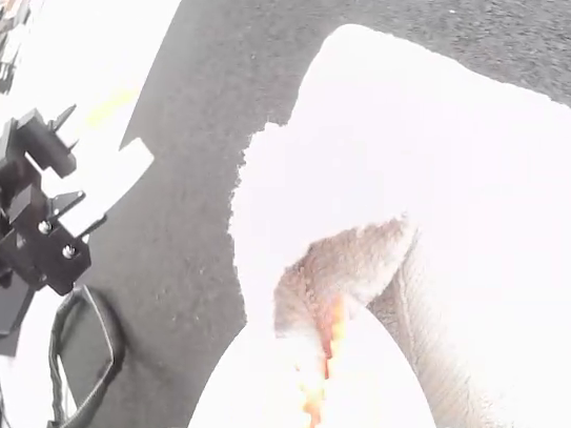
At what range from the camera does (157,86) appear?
48.0cm

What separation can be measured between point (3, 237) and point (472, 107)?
0.25 metres

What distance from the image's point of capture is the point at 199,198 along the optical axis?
37.9 cm

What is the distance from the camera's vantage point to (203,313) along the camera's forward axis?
350mm

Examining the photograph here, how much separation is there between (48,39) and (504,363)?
1.18 meters

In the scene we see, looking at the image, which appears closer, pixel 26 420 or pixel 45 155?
pixel 45 155

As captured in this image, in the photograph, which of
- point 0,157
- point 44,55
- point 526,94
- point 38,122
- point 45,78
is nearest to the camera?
point 526,94

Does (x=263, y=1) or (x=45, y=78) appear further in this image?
(x=45, y=78)

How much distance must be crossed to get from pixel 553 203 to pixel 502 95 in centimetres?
5.1

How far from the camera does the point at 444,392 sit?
19.1 centimetres

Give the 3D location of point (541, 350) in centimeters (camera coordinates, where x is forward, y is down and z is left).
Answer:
(16.8, 4.5, -8.3)

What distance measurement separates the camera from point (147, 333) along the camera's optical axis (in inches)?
16.05

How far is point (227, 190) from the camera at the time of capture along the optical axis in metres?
0.35

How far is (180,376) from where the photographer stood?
36.0 centimetres

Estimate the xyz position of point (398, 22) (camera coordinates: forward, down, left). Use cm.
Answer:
(26.1, -9.2, -5.3)

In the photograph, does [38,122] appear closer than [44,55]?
Yes

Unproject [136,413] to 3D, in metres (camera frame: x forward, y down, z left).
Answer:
(0.405, 0.152, 0.115)

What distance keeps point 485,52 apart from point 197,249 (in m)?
0.22

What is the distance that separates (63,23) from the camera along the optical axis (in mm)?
994

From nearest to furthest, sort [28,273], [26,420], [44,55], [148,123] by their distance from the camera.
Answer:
[28,273] → [148,123] → [26,420] → [44,55]

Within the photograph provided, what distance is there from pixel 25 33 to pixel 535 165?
5.855ft

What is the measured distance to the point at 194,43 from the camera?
441 mm

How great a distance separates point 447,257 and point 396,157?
0.151 feet
